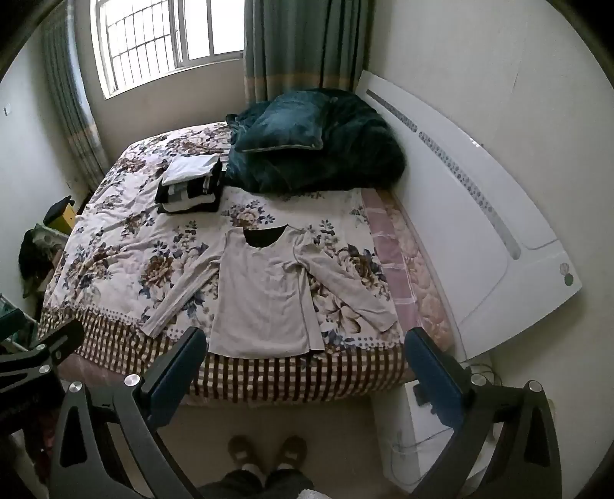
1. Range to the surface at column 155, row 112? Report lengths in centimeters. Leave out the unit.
136.2
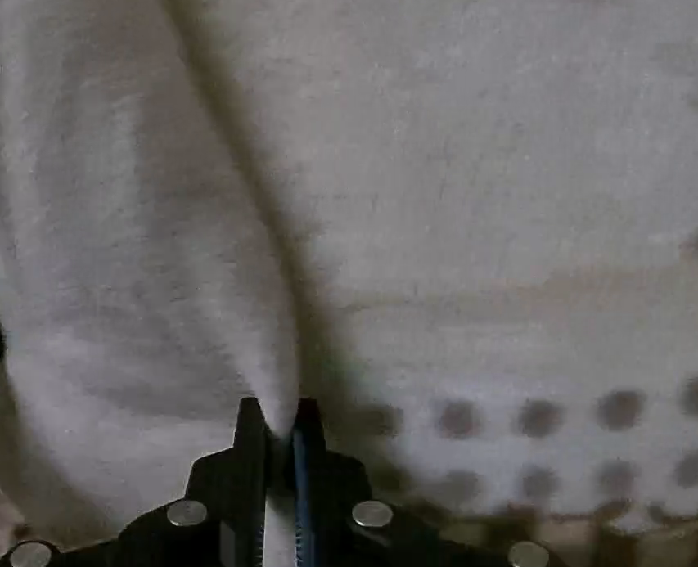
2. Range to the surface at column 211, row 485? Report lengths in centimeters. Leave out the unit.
8.1
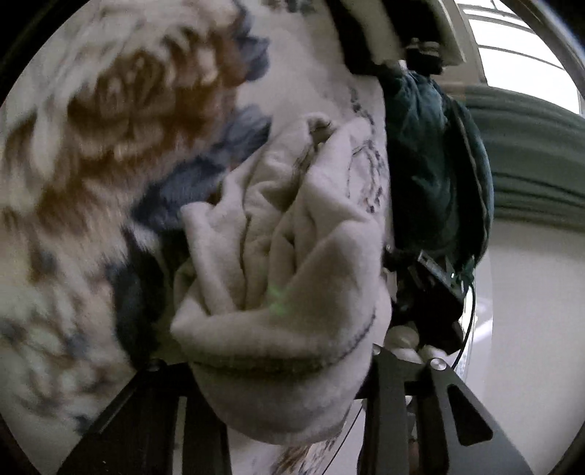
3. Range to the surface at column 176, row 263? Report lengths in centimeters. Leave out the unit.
10.4
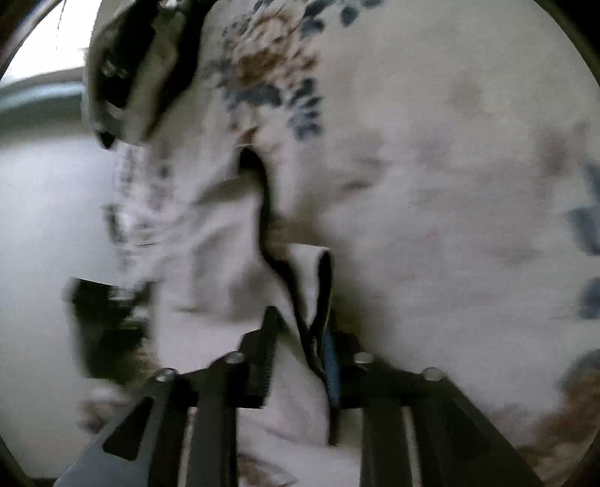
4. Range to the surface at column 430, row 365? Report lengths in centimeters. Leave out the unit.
9.1
